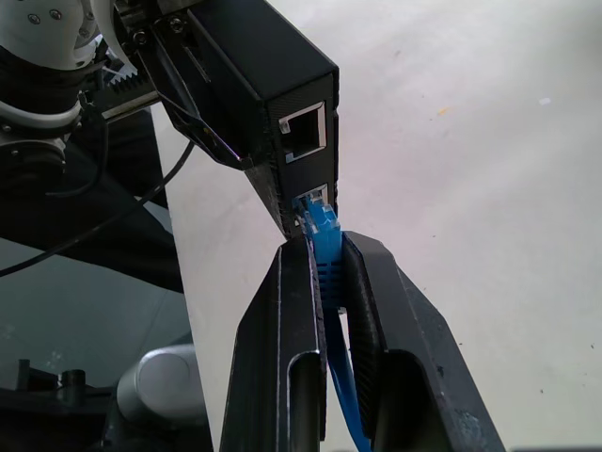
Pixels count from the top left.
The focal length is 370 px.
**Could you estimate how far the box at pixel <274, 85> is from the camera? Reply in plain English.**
0.081 m from the camera.

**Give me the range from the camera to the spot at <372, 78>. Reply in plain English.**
Roughly 0.309 m from the viewpoint.

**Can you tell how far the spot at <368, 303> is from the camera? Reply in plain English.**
Roughly 0.068 m.

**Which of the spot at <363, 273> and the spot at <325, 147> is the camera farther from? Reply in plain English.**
The spot at <325, 147>, it's more distant.

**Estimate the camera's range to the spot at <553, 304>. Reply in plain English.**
Roughly 0.185 m.

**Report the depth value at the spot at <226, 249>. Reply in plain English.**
Around 0.292 m.

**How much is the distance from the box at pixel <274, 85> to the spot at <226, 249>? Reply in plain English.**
~0.223 m

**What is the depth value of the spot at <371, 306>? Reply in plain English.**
Approximately 0.068 m.

